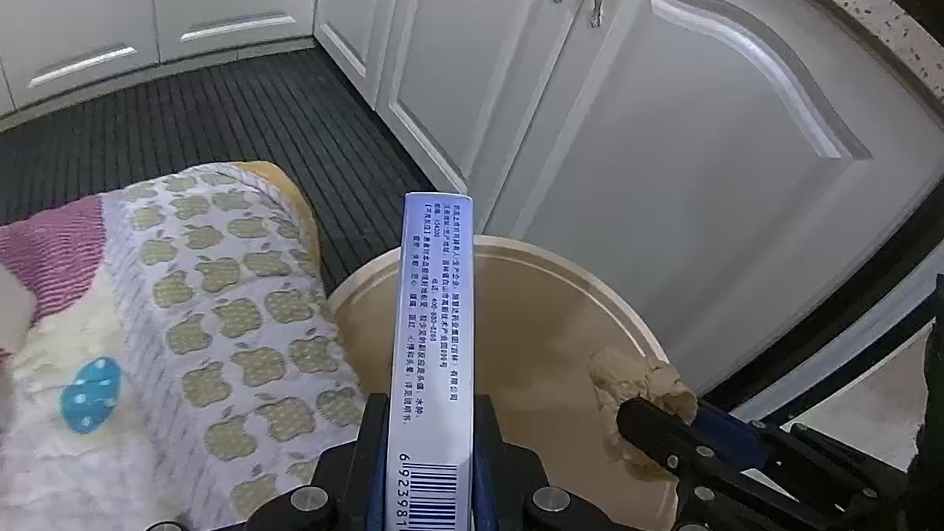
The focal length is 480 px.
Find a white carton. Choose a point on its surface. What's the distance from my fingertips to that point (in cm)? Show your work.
Where the fingertips would meet: at (426, 421), depth ≈ 13.1 cm
White carton: at (431, 372), depth ≈ 10.3 cm
Forward = object depth - fingertip depth = 10.3 - 13.1 = -2.8 cm
Right of the fingertips ≈ 0.1 cm
Down from the fingertips ≈ -1.8 cm
Distance = √(forward² + right² + down²) = √((-2.8)² + 0.1² + (-1.8)²) = 3.3 cm
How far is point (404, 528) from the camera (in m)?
0.09
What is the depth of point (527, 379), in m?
0.44
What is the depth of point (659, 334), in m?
0.58
